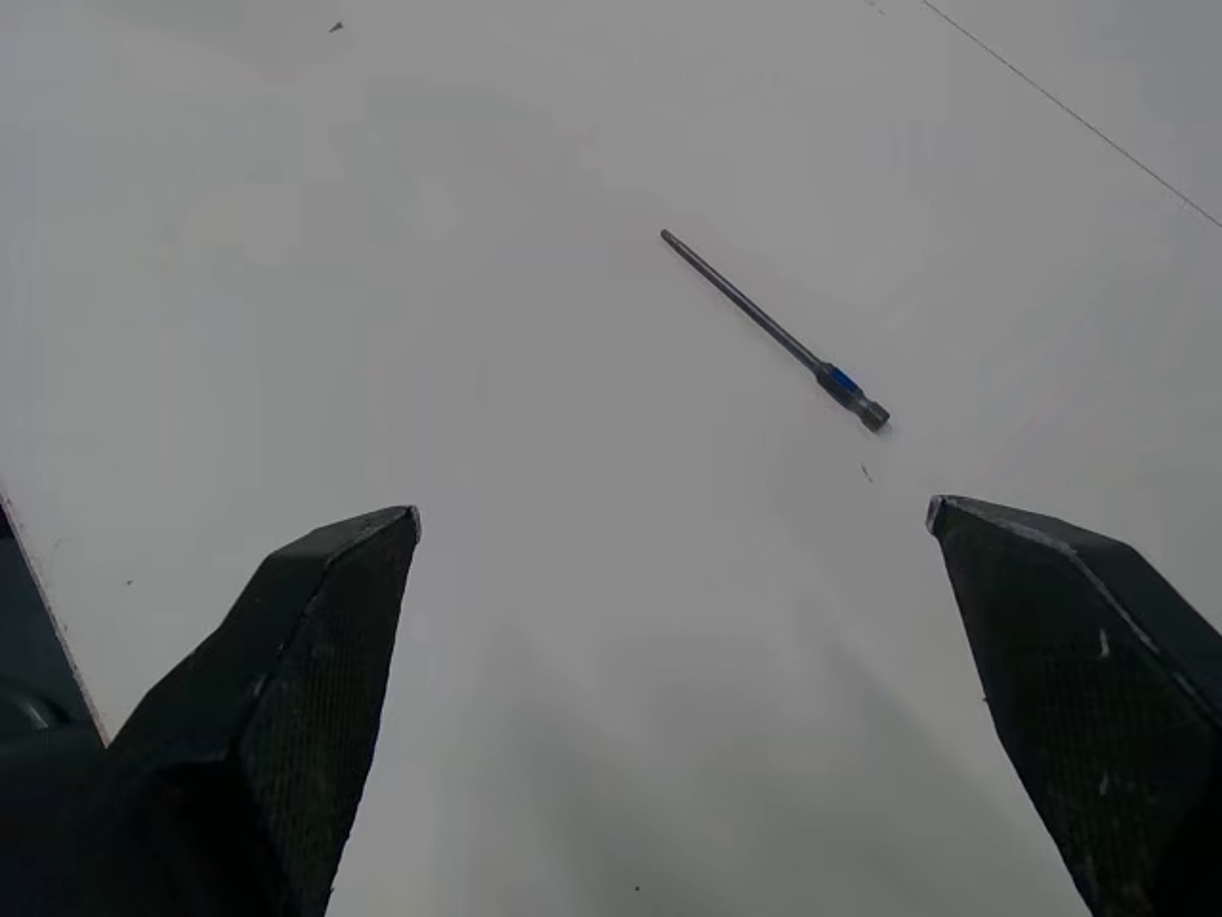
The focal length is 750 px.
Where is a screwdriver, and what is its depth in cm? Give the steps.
Position in the image: (829, 373)
Edges: (666, 229), (883, 425)
Apparent span = sqrt((883 - 666)**2 + (425 - 229)**2) = 292 px
Actual span ~ 9.4 cm
Distance = focal length * actual span / apparent span = 750 * 9.4 / 292 = 24.1 cm
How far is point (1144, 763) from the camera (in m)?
0.063
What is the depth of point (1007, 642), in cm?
8.3
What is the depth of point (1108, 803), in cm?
6.7
